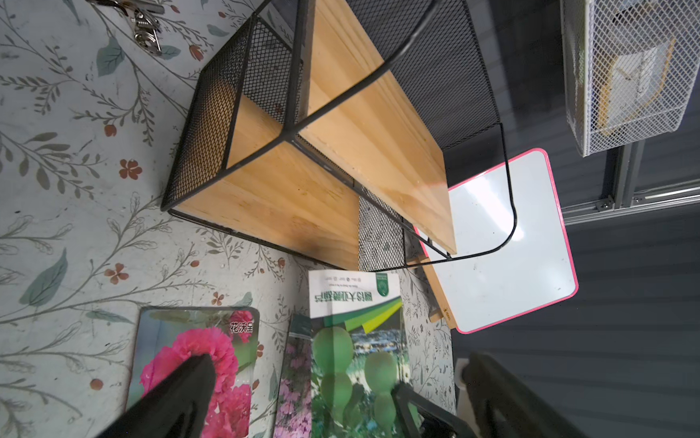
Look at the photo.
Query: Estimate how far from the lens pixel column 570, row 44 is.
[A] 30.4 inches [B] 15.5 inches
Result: B
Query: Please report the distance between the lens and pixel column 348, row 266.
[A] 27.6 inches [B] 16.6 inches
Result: B
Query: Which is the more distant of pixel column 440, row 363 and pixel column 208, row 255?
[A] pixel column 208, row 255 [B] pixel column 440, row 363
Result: B
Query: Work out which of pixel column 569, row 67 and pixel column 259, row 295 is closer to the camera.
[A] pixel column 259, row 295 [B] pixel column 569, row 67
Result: A
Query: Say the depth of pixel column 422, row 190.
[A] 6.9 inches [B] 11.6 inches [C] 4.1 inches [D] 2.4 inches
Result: B
